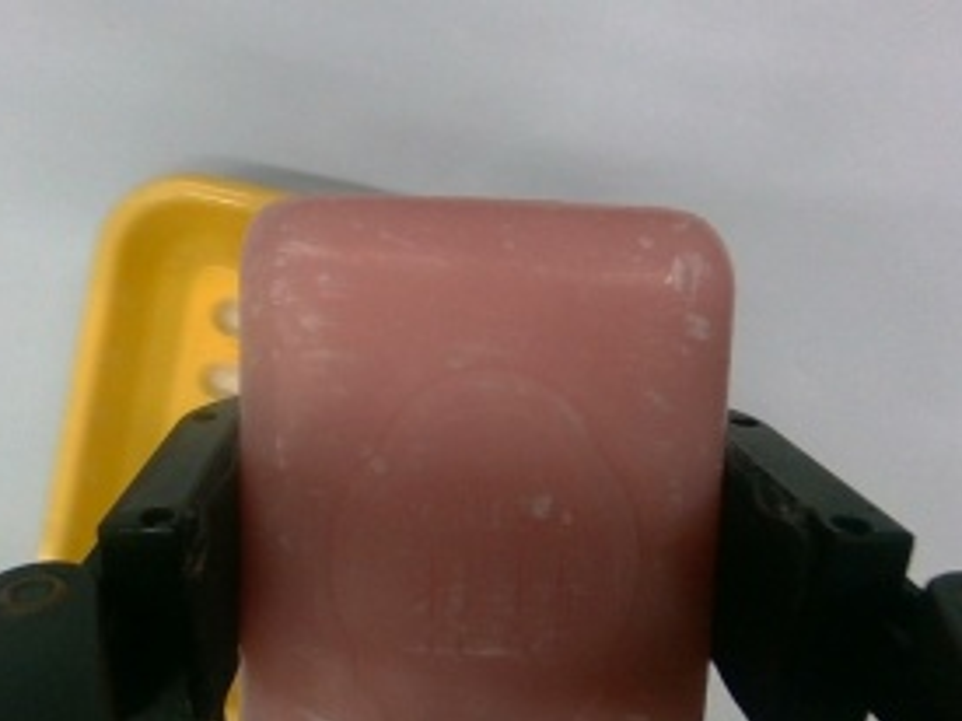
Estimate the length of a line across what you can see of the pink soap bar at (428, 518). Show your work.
True size ~ 4.6 cm
Opposite edges: (246, 518), (715, 518)
Size in the image = 715 - 246 = 469 px
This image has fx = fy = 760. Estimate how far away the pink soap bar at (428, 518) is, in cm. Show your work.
Distance = focal length * true size / size in the image = 760 * 4.6 / 469 = 7.5 cm
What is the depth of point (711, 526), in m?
0.075
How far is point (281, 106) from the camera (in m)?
0.214
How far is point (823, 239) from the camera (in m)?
0.219
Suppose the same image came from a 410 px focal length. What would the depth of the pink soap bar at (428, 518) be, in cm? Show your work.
Distance = focal length * true size / size in the image = 410 * 4.6 / 469 = 4.0 cm
